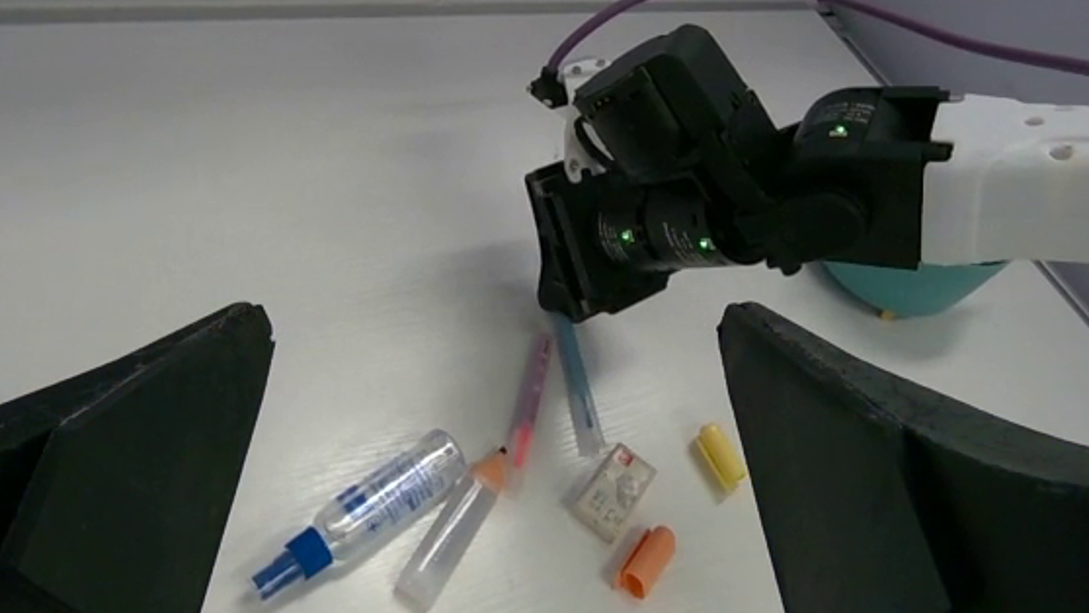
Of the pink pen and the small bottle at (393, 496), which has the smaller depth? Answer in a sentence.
Checking the pink pen against the small bottle at (393, 496), the one with less depth is the small bottle.

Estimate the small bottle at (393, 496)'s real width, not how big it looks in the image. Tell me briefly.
The small bottle at (393, 496) is roughly 37 mm across.

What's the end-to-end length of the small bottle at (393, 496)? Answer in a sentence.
The maximum extent of the small bottle at (393, 496) is roughly 128 mm.

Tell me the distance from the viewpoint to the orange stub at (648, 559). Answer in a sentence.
From the look of it, the orange stub at (648, 559) is 440 mm from the camera.

